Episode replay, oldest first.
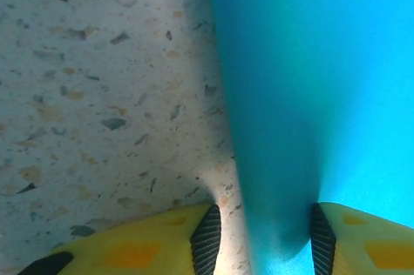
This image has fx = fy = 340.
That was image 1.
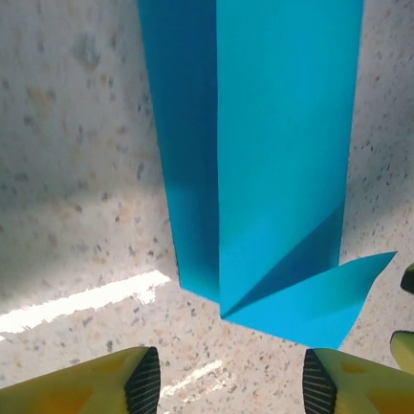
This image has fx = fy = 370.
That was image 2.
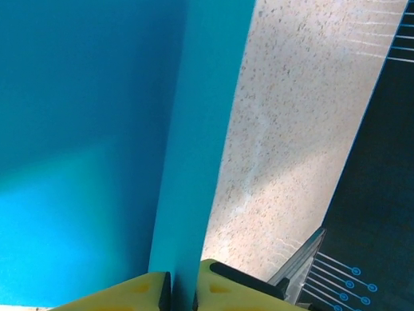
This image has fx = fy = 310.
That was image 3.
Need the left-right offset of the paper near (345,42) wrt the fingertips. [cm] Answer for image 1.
right by 2
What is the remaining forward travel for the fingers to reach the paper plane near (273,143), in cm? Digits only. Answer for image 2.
7
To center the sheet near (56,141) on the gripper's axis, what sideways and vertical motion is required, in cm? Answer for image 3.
left by 4; up by 3
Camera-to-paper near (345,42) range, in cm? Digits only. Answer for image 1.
9
